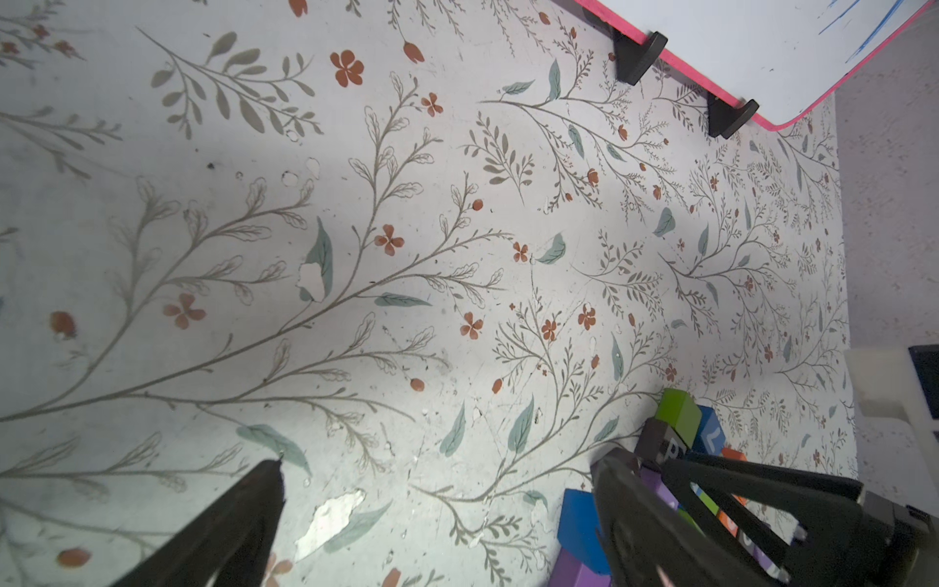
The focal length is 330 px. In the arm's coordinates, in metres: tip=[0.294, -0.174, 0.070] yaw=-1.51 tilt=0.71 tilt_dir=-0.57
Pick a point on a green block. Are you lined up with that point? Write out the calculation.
Green block: at (680, 412)
Where the gripper would land, going straight down: (386, 414)
Error right in the picture ≈ 0.219 m
Error up in the picture ≈ -0.023 m
Picture right, in the arm's axes = (cos(yaw), sin(yaw)) = (cos(-1.51), sin(-1.51)) = (0.061, -0.998)
Picture up, in the arm's axes = (-sin(yaw), cos(yaw)) = (0.998, 0.061)
Move = error right × picture right + error up × picture up = 0.219 × (0.061, -0.998) + (-0.023) × (0.998, 0.061) = (-0.010, -0.220) m
New position = tip + move = (0.294, -0.174) + (-0.010, -0.220) = (0.284, -0.394) m
Distance to move = √((-0.010)² + (-0.220)²) = 0.220 m
Lined up (within 0.02 m)? 0.220 ≥ 0.02, so no
